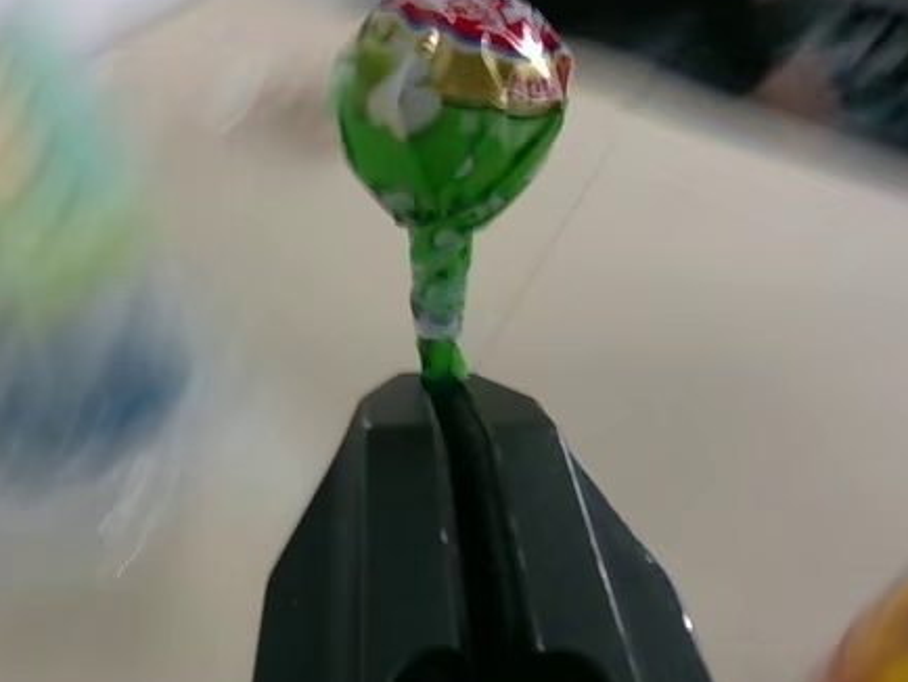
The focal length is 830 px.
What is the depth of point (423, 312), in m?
0.098
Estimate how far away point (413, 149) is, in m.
0.088
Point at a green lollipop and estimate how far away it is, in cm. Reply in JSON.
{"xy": [452, 72], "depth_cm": 8.6}
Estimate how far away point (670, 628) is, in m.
0.060
